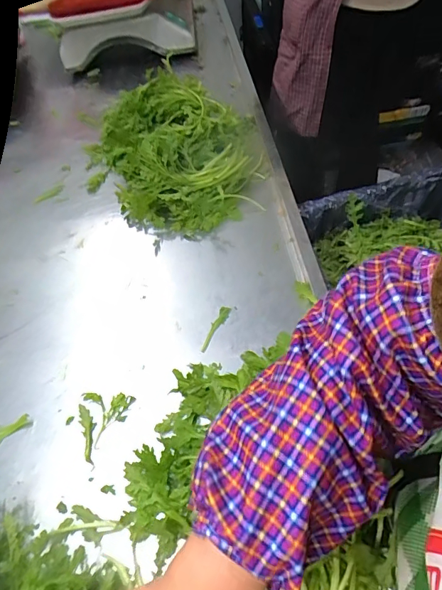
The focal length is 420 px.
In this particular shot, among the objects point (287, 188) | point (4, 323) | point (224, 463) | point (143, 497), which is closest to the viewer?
point (224, 463)

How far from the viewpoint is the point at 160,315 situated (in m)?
0.565

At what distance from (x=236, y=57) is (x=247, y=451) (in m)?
0.934

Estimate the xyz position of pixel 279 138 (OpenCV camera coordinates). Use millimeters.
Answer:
(233, -620, 1685)

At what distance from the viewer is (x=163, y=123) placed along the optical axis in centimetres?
72.7

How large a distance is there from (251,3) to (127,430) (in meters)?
1.755

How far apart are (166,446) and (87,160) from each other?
0.556 metres

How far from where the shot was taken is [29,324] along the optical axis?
587 millimetres

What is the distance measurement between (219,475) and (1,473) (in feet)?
1.089

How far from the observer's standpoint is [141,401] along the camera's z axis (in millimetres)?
504

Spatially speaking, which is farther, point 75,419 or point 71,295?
point 71,295

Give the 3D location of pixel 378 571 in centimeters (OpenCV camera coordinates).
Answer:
(12.4, 21.8, 33.4)

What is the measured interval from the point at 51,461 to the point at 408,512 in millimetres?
370

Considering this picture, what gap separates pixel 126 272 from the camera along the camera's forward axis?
623mm

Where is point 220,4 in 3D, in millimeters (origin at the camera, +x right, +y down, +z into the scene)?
(-1, -759, 1107)

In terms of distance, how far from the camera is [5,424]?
1.668 feet

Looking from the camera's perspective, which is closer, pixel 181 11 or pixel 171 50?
pixel 171 50

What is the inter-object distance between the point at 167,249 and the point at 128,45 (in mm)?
494

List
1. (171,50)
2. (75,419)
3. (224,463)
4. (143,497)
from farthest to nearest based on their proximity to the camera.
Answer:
(171,50)
(75,419)
(143,497)
(224,463)

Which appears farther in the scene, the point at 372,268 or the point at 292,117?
the point at 292,117

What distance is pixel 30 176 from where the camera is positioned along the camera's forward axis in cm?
78.3

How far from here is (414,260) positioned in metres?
0.281

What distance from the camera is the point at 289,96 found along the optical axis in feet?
3.458
